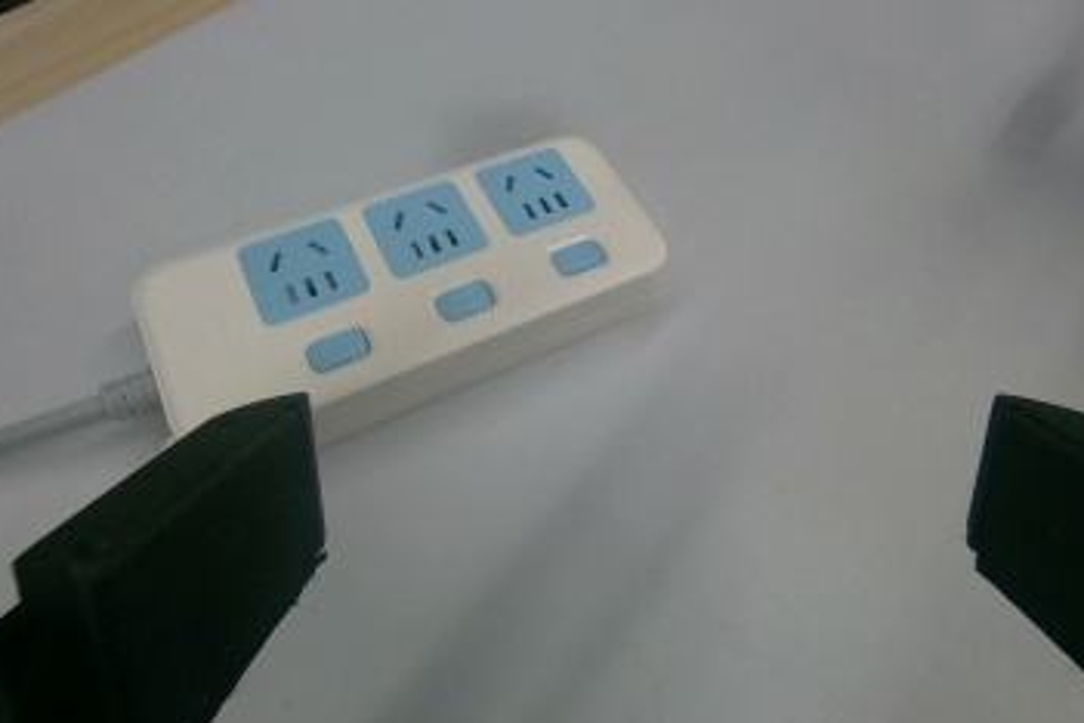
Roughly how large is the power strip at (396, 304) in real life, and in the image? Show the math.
Actual span ≈ 16.6 cm
Opposite edges: (158, 381), (652, 223)
Apparent span = √((652 − 158)² + (381 − 223)²) = 519 px
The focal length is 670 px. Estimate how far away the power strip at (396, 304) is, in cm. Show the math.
Depth = focal length × actual span ÷ apparent span = 670 × 16.6 ÷ 519 = 21.4 cm
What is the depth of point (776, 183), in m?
0.30
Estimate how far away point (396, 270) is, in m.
0.22
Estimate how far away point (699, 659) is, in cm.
20.1
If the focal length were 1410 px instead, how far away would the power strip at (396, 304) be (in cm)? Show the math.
Depth = focal length × actual span ÷ apparent span = 1410 × 16.6 ÷ 519 = 45.1 cm
